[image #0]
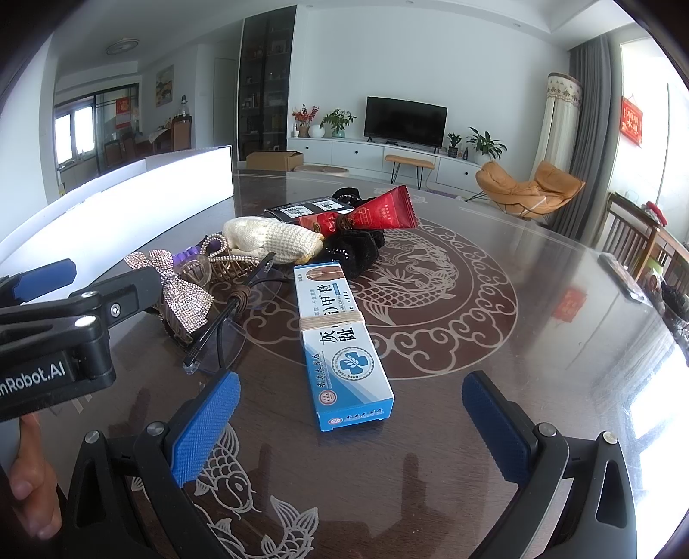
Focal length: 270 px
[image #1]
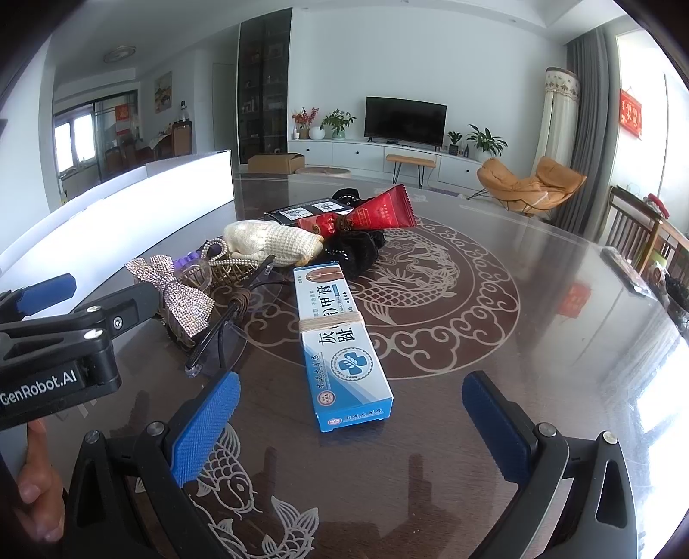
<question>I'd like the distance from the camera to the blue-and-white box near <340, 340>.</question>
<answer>around 16.3 centimetres</answer>
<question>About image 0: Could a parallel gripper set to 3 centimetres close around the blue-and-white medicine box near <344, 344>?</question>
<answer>no</answer>
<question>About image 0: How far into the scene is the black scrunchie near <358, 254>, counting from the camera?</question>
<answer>around 24.3 centimetres</answer>
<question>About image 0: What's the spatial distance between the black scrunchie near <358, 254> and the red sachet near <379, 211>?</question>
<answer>around 5.2 centimetres</answer>
